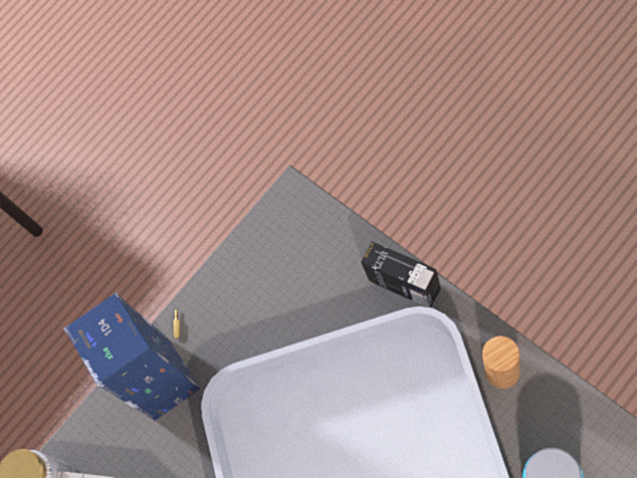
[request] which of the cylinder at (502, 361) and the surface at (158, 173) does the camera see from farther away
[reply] The surface at (158, 173)
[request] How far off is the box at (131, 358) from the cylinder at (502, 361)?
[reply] 40 cm
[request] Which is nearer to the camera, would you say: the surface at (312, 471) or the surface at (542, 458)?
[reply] The surface at (542, 458)
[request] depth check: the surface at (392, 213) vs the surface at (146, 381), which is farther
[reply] The surface at (392, 213)
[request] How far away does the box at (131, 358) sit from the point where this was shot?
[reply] 116 cm
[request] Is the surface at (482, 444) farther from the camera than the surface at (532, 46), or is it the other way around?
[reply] The surface at (532, 46)
